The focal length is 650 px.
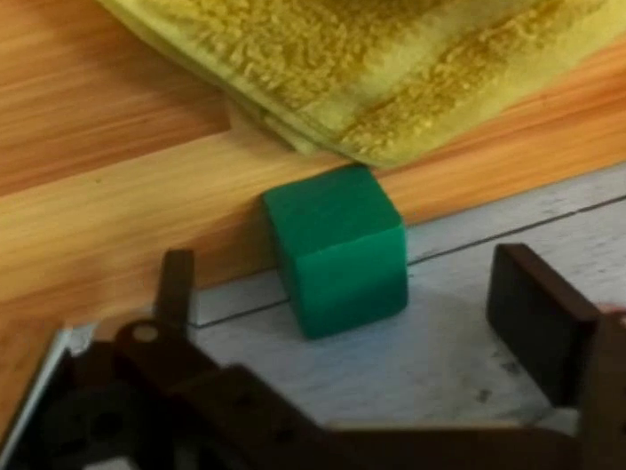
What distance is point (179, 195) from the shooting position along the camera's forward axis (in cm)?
16.9

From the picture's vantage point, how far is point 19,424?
9.0cm

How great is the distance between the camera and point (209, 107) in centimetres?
15.5

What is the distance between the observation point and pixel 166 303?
0.129 metres

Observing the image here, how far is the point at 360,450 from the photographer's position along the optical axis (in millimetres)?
91

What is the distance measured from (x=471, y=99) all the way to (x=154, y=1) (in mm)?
79

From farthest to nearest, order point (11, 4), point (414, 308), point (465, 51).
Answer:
point (414, 308) → point (465, 51) → point (11, 4)

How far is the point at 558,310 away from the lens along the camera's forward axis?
0.141 metres

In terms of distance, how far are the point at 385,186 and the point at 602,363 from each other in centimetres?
8.7

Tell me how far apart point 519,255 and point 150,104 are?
94 millimetres

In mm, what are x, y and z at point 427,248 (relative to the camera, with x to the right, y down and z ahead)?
(33, 4, 193)

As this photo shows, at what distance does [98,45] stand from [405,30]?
0.067 meters

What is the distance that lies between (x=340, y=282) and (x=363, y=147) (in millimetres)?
34

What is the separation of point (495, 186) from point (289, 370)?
8.2cm

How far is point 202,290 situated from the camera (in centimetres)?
19.1

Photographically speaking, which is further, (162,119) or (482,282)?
(482,282)

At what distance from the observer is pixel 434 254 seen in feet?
0.627

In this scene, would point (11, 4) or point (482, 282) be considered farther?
point (482, 282)

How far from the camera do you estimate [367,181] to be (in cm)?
17.2

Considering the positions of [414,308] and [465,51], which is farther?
[414,308]

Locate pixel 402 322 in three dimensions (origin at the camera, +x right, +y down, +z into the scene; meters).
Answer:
(0.023, 0.023, 0.177)

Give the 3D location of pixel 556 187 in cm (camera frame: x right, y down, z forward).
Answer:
(7.2, -1.5, 20.2)

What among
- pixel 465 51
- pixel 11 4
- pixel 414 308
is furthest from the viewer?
pixel 414 308
